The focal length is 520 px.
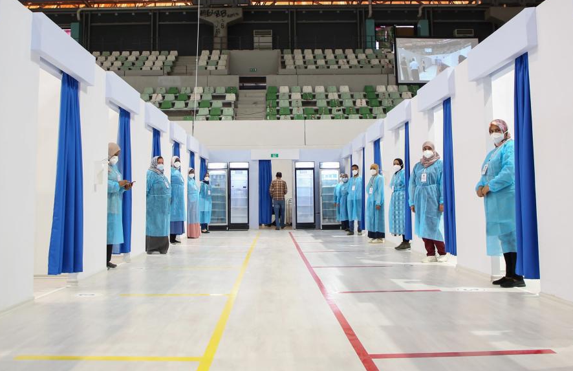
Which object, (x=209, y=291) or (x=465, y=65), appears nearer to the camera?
(x=209, y=291)

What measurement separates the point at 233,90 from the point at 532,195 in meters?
15.8

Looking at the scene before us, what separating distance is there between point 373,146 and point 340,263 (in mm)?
4576

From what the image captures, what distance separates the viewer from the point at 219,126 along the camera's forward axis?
1537cm

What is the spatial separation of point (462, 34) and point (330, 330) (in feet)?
72.8

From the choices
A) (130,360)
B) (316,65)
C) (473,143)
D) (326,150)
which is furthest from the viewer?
(316,65)

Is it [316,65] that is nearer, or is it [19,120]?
[19,120]

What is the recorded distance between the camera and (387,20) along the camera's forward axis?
75.1 ft

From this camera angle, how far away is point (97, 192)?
18.2 feet

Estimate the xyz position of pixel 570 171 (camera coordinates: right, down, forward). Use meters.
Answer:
(1.91, -0.10, 3.65)

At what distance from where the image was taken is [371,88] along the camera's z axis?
1978 centimetres

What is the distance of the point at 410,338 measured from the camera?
292 cm

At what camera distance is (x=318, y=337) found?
2.92 m

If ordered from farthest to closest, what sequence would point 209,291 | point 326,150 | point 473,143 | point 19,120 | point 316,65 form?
point 316,65 > point 326,150 > point 473,143 > point 209,291 > point 19,120

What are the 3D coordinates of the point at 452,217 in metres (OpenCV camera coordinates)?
(1.90, 0.36, 6.17)

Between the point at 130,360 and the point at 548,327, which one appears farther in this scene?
the point at 548,327

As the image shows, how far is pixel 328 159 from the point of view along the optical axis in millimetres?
15341

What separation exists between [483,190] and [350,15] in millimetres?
19886

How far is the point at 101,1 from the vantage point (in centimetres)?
2143

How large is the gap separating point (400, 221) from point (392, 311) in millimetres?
4861

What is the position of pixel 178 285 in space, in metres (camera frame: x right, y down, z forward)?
(-0.99, 0.90, 4.79)

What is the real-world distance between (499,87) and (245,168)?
933 centimetres

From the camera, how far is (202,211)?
44.3 feet
